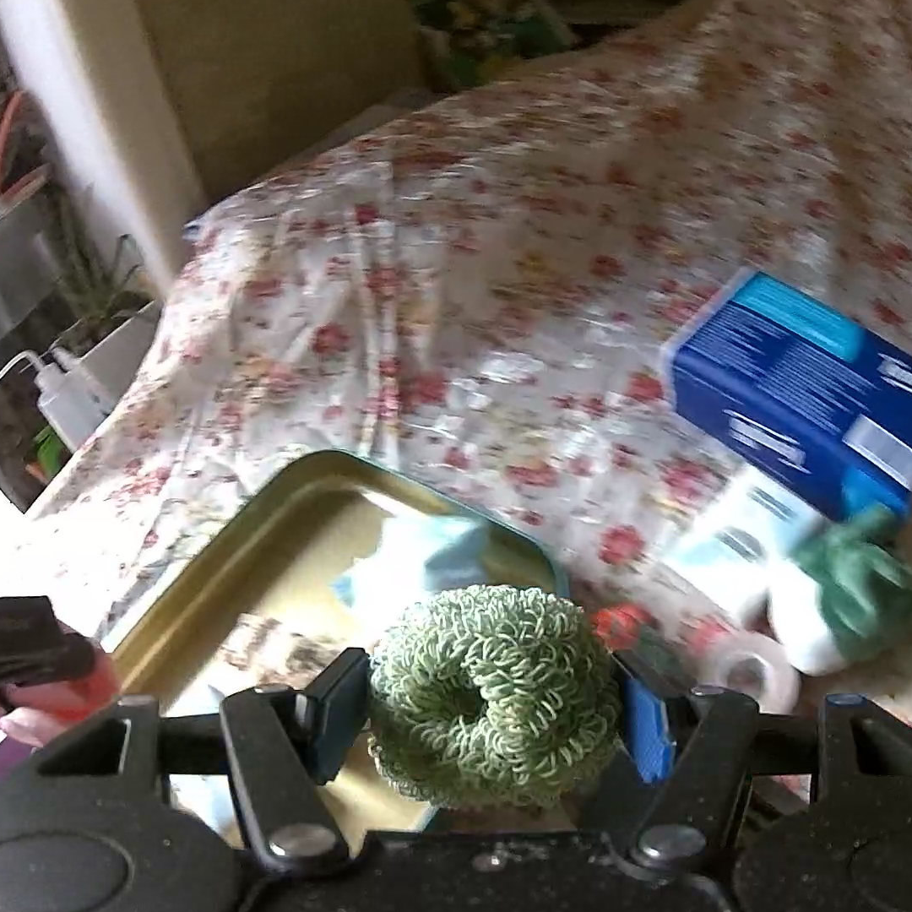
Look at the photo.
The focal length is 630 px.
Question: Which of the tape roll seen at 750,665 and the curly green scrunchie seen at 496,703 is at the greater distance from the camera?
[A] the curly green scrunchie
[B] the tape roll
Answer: B

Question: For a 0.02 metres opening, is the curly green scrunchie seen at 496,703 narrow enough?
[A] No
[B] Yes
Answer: A

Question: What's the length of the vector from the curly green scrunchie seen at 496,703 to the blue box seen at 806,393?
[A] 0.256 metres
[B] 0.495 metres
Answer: A

